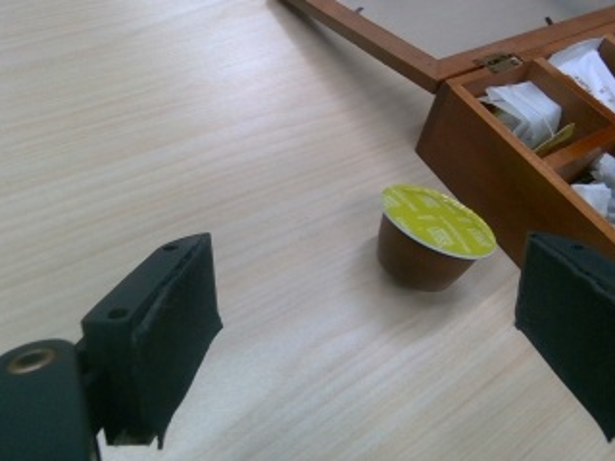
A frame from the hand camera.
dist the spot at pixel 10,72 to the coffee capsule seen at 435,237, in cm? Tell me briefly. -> Roughly 26.2cm.
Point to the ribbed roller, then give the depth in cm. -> I can't spot any ribbed roller.
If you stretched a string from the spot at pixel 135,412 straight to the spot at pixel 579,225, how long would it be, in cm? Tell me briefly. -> Straight line: 17.4cm.
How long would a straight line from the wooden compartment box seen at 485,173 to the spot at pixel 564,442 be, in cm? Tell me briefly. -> Around 12.2cm.
